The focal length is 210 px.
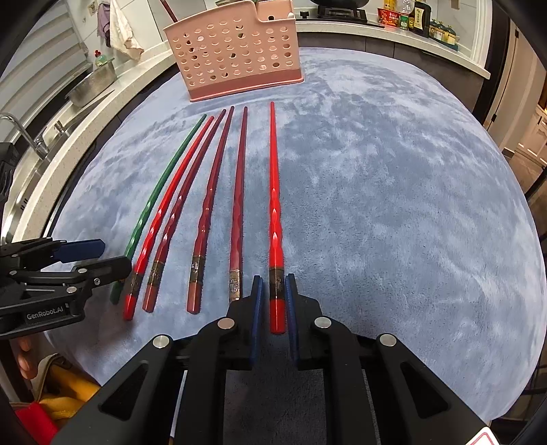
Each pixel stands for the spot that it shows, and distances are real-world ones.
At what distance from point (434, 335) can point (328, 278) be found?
82 mm

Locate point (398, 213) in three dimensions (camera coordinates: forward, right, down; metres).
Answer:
(0.135, 0.090, -0.012)

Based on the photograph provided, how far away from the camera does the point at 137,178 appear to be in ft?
0.665

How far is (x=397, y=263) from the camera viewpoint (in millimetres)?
119

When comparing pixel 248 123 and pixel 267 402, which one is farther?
pixel 248 123

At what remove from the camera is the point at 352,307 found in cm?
11.3

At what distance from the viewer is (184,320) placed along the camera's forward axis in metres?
0.124

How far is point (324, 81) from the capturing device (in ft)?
0.805

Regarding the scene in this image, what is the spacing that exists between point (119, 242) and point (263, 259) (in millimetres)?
146

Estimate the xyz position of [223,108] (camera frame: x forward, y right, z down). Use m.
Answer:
(0.244, -0.069, -0.162)

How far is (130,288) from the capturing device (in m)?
0.139

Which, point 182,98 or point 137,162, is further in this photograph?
point 182,98

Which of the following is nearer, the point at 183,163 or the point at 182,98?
the point at 183,163

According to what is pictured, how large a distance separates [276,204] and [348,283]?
0.075m

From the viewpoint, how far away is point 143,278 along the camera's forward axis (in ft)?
0.472

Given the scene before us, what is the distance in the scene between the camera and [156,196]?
7.19 inches

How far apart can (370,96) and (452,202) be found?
0.172 meters

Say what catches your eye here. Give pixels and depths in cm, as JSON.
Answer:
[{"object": "green chopstick", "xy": [160, 185], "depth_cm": 18.9}]
